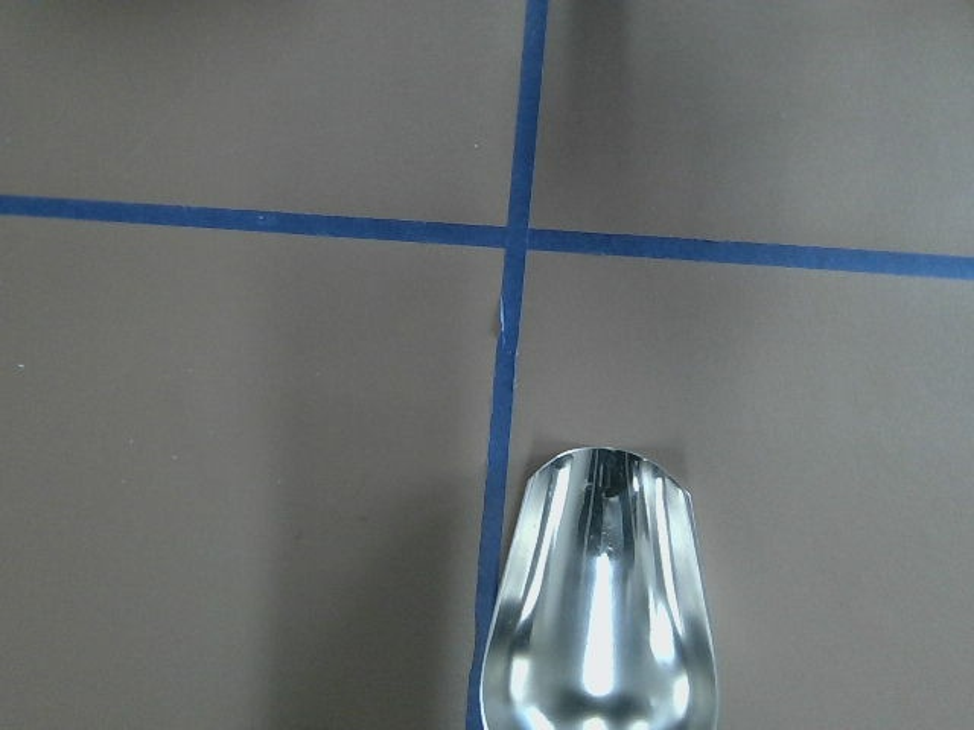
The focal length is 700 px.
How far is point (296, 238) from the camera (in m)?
0.34
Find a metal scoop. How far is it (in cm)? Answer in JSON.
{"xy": [603, 609], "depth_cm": 30.7}
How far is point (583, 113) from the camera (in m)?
0.33
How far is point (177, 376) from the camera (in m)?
0.34
